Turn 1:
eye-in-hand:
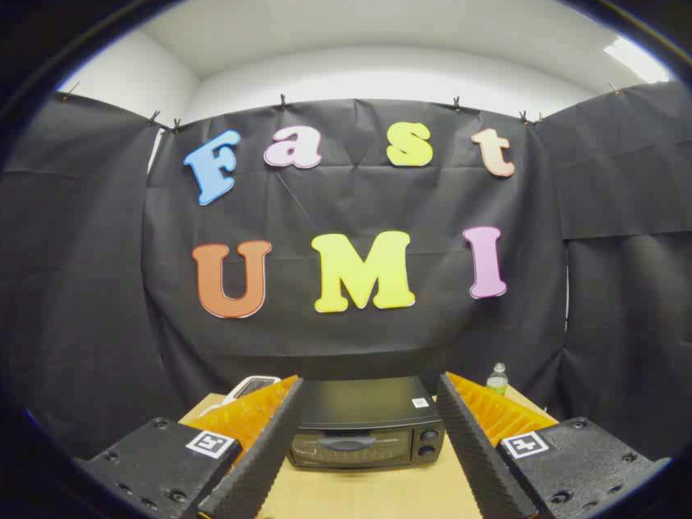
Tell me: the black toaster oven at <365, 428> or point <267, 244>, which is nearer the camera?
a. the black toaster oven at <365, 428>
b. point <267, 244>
a
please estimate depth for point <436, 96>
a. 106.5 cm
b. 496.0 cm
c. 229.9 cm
a
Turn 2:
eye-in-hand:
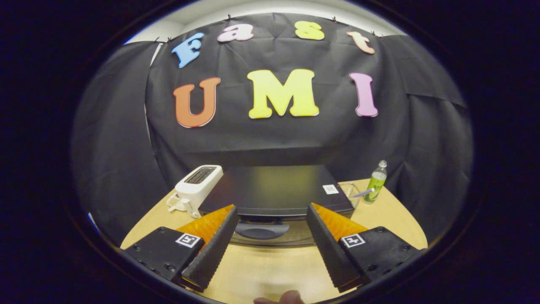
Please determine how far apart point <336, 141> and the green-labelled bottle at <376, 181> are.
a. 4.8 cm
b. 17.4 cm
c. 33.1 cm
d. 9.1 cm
c
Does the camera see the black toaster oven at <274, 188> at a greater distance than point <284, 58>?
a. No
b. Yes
a
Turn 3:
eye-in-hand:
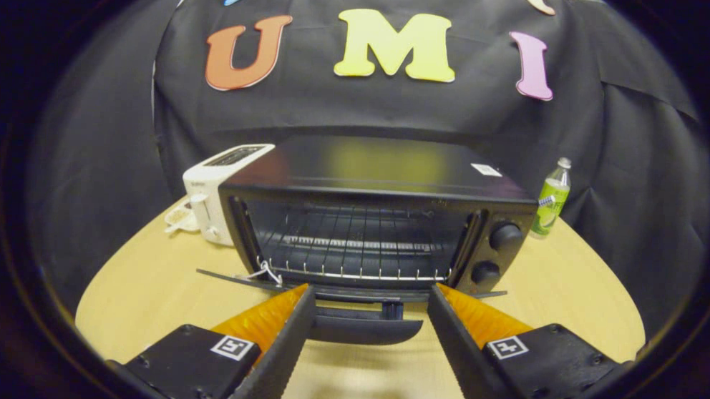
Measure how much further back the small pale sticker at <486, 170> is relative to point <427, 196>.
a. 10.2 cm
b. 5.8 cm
b
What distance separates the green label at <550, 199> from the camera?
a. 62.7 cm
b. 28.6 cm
b
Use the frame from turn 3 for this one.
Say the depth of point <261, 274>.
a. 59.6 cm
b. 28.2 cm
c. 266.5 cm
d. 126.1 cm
b
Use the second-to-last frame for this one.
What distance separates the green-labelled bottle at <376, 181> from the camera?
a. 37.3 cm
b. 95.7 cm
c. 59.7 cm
a
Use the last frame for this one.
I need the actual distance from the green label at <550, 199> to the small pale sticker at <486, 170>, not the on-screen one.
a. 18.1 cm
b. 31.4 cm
a
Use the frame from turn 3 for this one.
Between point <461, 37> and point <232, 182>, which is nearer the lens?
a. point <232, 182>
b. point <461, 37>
a
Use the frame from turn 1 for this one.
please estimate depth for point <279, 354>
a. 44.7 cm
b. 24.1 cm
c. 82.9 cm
c
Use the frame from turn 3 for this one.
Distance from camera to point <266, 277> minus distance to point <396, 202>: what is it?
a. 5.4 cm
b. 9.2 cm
b
